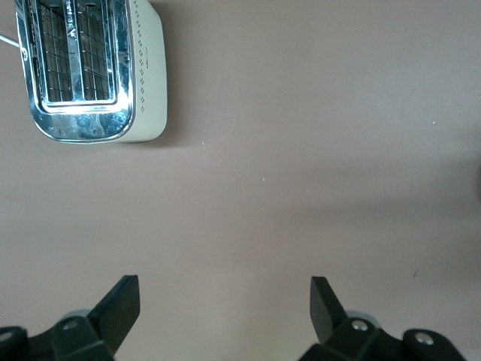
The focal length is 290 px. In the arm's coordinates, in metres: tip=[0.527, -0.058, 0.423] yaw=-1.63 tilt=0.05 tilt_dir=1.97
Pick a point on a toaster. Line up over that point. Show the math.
Toaster: at (92, 53)
Spot straight below the gripper: (247, 191)
Gap right in the picture ≈ -0.218 m
Gap up in the picture ≈ 0.228 m
Picture right, in the arm's axes = (cos(yaw), sin(yaw)) = (cos(-1.63), sin(-1.63)) = (-0.059, -0.998)
Picture up, in the arm's axes = (-sin(yaw), cos(yaw)) = (0.998, -0.059)
Move = gap right × picture right + gap up × picture up = -0.218 × (-0.059, -0.998) + 0.228 × (0.998, -0.059) = (0.240, 0.204) m
Goal = tip + move = (0.527, -0.058) + (0.240, 0.204) = (0.767, 0.146) m
Length of the move = √(0.240² + 0.204²) = 0.315 m
Lined up to begin with (within 0.02 m)? 0.315 ≥ 0.02, so no
